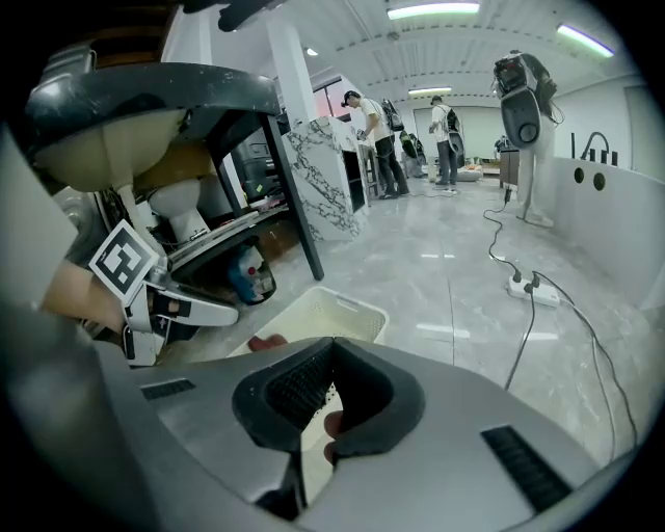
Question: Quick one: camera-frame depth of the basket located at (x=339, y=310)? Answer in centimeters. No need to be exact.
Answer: 45

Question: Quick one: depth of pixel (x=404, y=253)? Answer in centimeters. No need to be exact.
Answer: 81

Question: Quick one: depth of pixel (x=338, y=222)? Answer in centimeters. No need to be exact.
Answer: 107

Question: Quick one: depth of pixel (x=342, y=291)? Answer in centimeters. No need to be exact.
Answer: 65

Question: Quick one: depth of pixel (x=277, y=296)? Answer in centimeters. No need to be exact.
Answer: 72

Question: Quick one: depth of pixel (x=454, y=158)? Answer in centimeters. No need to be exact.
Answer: 230

